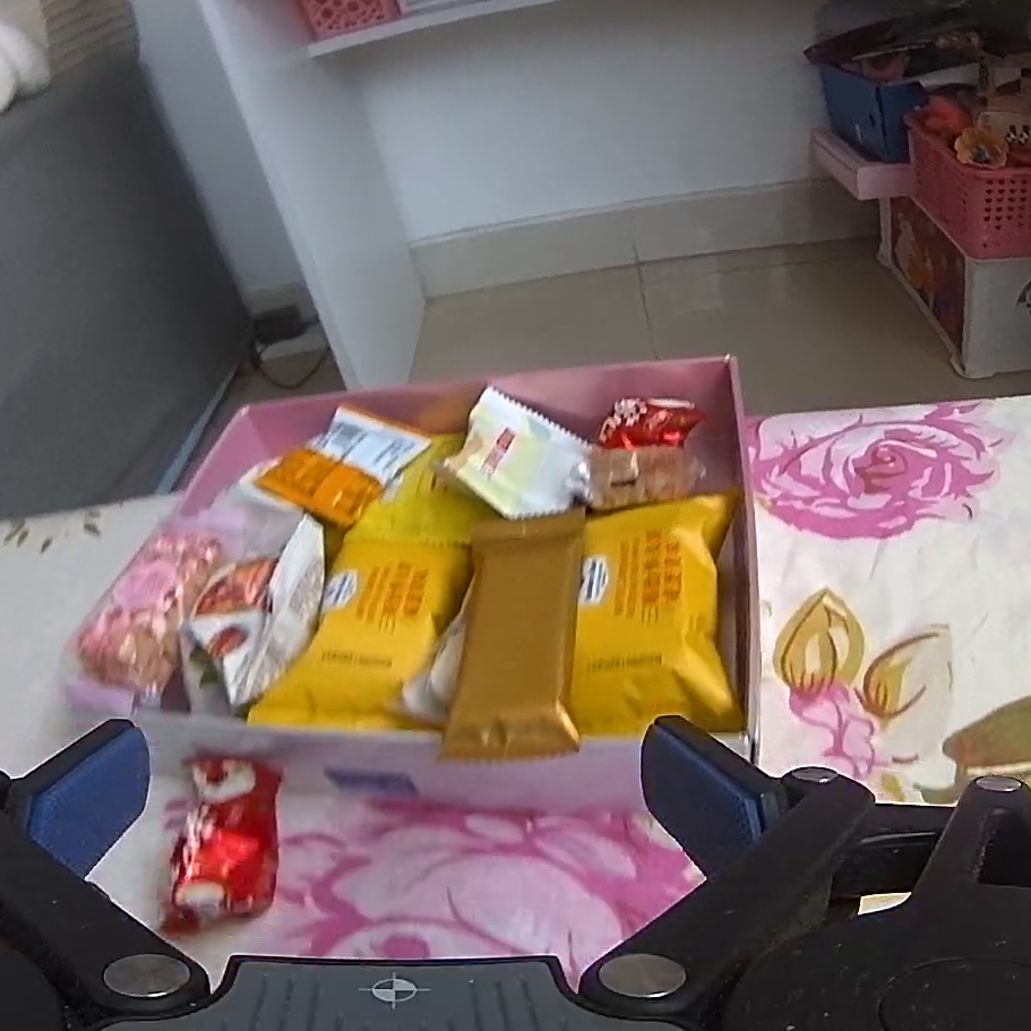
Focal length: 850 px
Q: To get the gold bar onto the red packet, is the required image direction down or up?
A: Down
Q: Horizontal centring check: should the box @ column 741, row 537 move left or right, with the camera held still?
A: Left
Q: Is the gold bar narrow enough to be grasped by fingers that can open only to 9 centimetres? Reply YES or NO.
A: YES
